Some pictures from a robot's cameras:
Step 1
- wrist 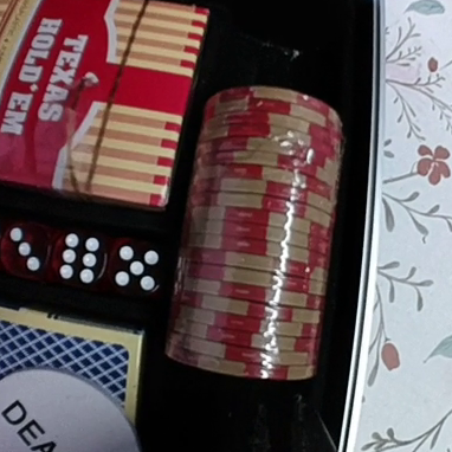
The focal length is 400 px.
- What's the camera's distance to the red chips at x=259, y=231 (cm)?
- The camera is 8.8 cm from the red chips at x=259, y=231.
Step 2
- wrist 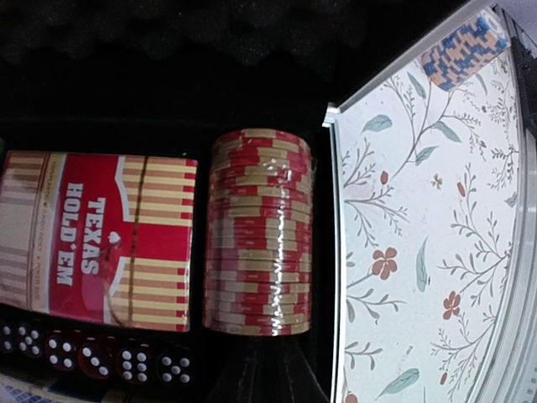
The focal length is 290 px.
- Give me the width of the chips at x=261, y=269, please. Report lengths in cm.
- I'd say 3.5 cm.
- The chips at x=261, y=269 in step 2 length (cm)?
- Looks like 6.7 cm.
